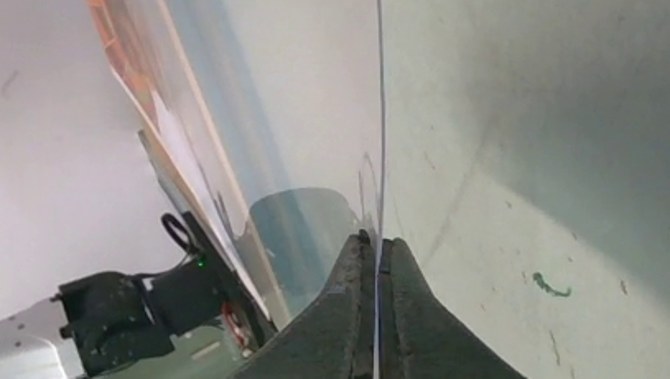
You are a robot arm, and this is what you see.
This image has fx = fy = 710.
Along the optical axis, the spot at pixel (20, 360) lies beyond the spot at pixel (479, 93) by 48.6 cm.
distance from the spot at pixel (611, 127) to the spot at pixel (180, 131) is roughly 45.0 cm
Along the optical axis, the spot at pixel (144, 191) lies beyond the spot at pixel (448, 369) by 91.6 cm.
